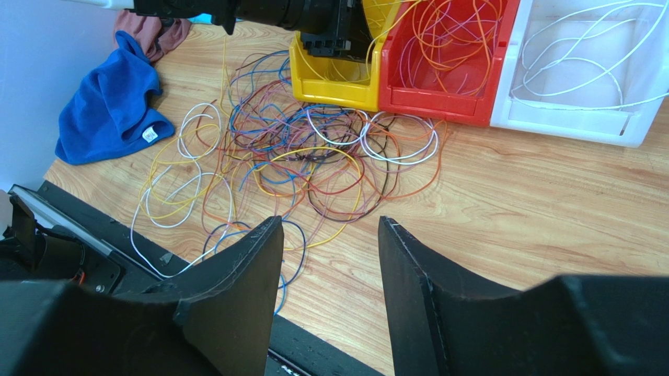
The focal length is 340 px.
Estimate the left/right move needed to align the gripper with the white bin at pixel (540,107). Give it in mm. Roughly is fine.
194 millimetres to the right

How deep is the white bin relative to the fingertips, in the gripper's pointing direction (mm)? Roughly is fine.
172 millimetres

